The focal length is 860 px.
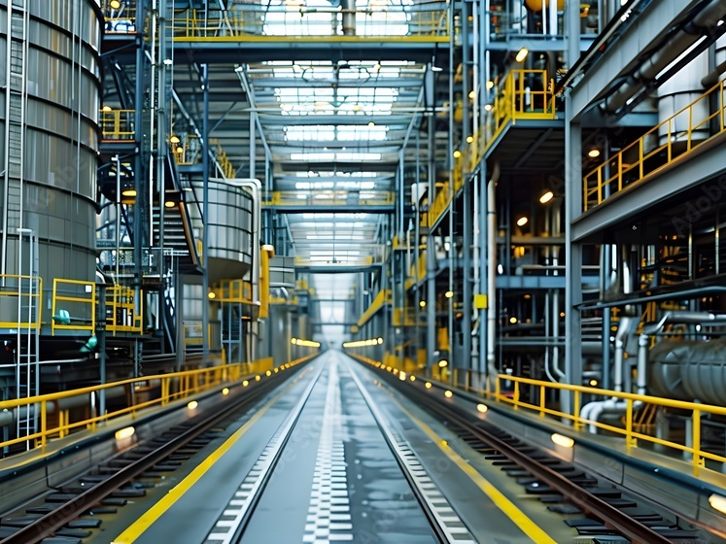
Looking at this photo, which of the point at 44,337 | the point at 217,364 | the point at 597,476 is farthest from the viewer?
the point at 217,364

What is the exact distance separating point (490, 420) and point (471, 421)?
89cm

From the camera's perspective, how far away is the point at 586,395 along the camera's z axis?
21700mm

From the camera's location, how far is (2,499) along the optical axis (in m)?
8.86

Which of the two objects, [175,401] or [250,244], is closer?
[175,401]

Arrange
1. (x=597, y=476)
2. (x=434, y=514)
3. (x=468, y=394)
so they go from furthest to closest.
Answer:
(x=468, y=394) → (x=597, y=476) → (x=434, y=514)

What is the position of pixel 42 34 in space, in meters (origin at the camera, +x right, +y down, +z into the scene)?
(-6.90, -5.11, 18.42)

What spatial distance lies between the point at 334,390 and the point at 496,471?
76.5 ft

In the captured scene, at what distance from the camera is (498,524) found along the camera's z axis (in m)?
8.72

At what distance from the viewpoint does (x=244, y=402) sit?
25893mm

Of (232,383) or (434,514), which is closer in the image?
(434,514)

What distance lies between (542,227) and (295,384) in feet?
48.6

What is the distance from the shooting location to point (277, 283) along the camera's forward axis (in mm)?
53308

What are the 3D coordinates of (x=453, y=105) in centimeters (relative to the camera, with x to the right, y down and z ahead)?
(346, -639, 3324)

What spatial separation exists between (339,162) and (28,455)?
141ft

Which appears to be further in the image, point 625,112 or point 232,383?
point 232,383

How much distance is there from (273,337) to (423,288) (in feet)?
69.3

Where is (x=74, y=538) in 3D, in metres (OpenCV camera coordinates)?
(-2.59, 2.39, 7.68)

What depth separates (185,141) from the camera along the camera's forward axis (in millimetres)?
36734

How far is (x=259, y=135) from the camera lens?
5044cm

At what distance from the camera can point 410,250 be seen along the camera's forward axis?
160ft

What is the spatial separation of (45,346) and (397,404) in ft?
36.8

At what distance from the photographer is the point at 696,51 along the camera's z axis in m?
15.2
